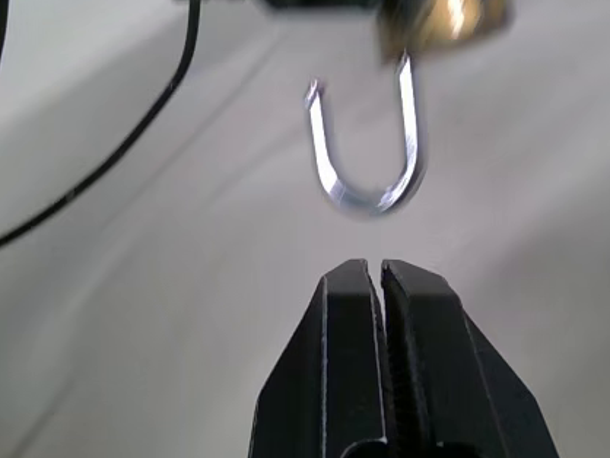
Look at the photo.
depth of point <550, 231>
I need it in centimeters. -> 20.6cm
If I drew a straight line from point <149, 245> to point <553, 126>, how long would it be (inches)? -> 7.6in
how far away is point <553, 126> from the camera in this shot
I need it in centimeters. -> 23.2cm
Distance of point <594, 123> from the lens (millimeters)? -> 226mm
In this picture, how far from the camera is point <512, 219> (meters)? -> 0.215m
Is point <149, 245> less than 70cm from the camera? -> Yes
